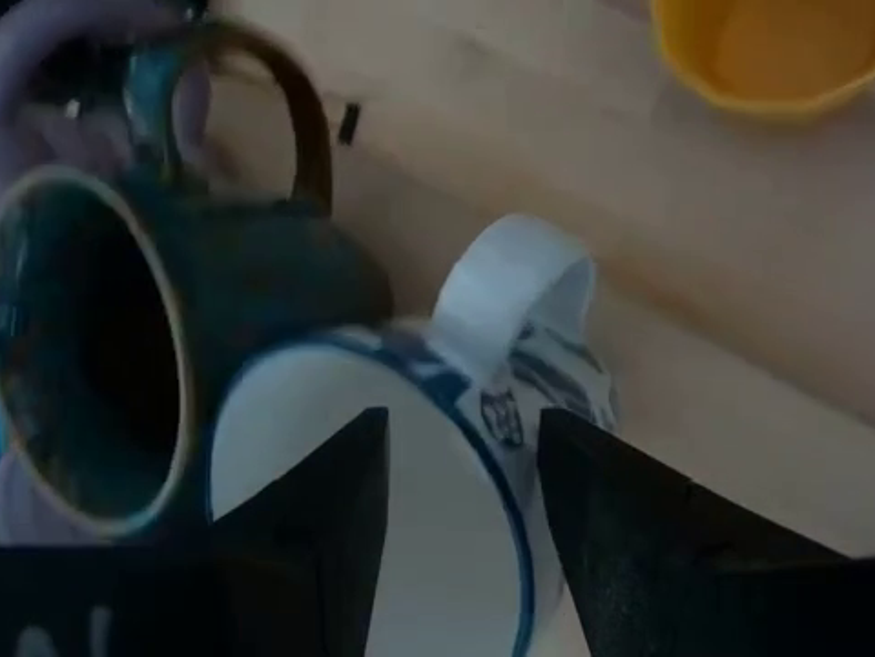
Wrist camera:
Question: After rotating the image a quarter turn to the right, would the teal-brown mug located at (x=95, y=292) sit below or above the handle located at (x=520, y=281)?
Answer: above

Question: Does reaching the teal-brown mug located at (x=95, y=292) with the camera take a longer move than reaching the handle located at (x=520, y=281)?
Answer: yes

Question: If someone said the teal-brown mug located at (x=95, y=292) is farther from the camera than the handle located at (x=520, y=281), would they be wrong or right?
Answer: right

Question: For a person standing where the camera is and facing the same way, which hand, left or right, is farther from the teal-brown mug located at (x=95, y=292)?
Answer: right

